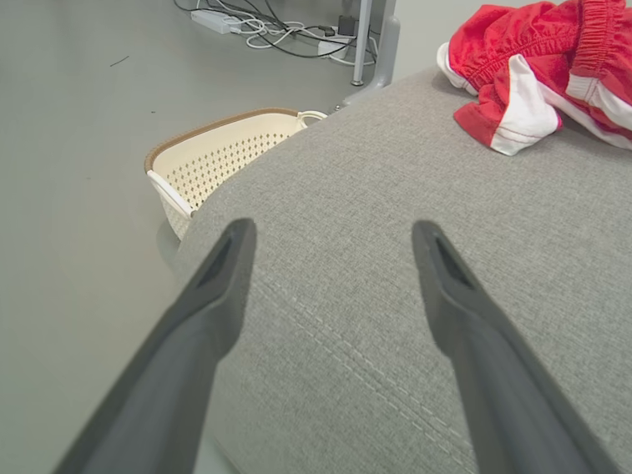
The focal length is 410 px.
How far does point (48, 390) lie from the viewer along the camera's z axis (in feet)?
2.042

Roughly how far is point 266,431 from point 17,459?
501 mm

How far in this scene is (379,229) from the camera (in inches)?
9.71

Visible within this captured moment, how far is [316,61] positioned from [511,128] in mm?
1296

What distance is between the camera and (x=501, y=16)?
0.350 meters

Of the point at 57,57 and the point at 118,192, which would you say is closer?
the point at 118,192

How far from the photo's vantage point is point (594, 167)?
0.270 metres

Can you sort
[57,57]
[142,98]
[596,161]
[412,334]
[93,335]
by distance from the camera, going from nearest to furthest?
[412,334] < [596,161] < [93,335] < [142,98] < [57,57]

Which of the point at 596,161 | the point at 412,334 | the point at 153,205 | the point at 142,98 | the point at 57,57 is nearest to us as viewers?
the point at 412,334

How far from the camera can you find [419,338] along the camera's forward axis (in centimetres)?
20.3

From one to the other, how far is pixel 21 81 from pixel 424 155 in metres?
1.522

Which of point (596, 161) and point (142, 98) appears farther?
point (142, 98)

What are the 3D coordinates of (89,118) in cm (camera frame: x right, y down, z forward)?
(-62.8, -33.0, 115.5)

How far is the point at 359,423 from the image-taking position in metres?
0.203

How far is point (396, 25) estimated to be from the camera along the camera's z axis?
94.7cm

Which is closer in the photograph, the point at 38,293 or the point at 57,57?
the point at 38,293

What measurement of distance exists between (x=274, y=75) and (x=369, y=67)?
0.320 metres

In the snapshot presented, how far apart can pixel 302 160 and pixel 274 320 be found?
0.125 meters

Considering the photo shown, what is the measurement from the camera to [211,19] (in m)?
1.668

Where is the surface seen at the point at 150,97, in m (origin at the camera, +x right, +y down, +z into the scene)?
(-0.498, -0.424, 1.241)

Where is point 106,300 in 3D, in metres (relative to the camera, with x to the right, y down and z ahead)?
(-0.354, 0.106, 0.729)

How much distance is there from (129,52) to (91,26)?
371mm

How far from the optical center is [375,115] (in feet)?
1.126
